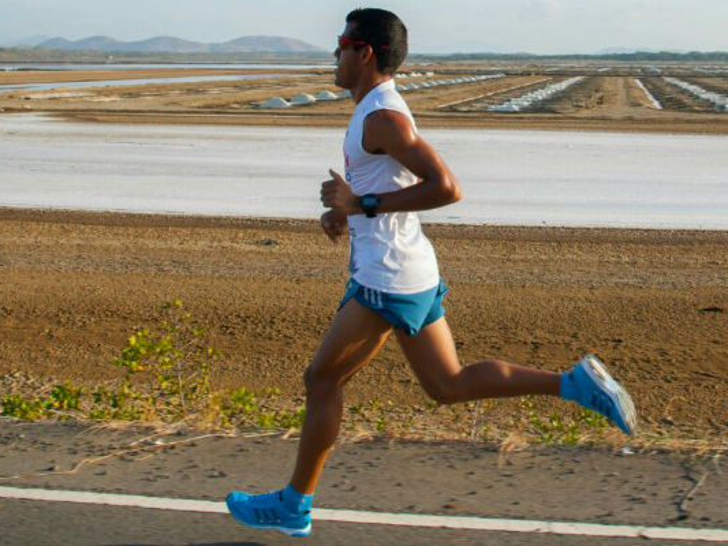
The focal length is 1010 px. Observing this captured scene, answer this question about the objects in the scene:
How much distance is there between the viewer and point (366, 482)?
4281mm

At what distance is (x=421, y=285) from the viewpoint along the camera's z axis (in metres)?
3.62

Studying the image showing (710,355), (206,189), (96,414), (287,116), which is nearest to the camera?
(96,414)

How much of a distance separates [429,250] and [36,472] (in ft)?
6.67

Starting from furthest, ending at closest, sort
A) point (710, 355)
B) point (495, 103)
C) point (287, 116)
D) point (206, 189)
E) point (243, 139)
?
point (495, 103), point (287, 116), point (243, 139), point (206, 189), point (710, 355)

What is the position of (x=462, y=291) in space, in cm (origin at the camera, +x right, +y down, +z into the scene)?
(98, 18, 1009)

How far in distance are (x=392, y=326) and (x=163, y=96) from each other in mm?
49078

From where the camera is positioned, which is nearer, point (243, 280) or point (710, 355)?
point (710, 355)

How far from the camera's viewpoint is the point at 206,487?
423 centimetres

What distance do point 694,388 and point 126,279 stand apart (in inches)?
232

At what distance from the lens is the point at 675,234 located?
13560mm

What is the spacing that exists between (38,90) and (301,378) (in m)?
50.4

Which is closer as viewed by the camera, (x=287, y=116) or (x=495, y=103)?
(x=287, y=116)

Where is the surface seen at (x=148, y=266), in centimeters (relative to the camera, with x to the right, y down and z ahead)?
(-239, -7, 1124)

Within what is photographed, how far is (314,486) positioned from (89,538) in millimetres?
854

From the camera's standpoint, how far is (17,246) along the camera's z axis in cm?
1246

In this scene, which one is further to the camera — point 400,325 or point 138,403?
point 138,403

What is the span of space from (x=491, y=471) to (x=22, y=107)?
3940cm

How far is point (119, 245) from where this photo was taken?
1249 cm

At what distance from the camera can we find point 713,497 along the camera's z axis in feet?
13.4

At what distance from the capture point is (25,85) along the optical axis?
63581mm

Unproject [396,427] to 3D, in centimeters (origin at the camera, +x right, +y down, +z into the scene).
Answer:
(18, 83, 541)

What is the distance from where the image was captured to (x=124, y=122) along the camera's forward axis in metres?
32.8
